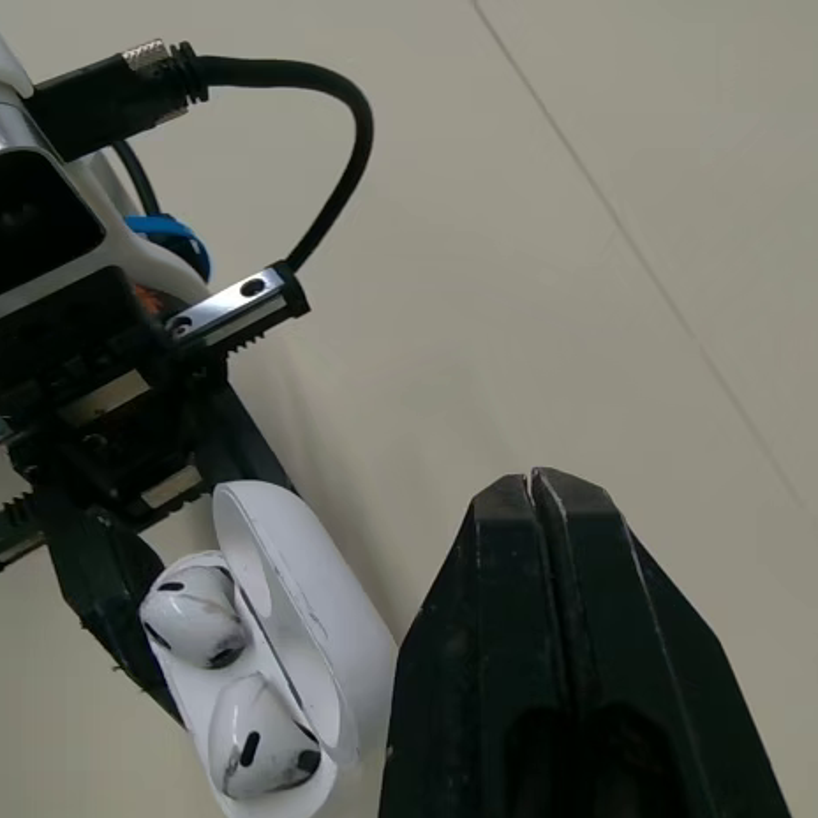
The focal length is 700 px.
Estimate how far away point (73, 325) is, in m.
0.151
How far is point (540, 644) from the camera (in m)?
0.062
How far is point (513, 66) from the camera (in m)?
0.491
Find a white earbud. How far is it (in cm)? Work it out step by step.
Position in the image: (260, 753)
Edge pixels: (217, 703), (285, 788)
Size in the image = √((285 − 217)² + (788 − 703)²) = 109 px
Real size ≈ 1.6 cm
Depth = focal length × real size / size in the image = 700 × 1.6 / 109 = 10.3 cm
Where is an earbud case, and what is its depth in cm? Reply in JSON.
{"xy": [323, 644], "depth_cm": 9.6}
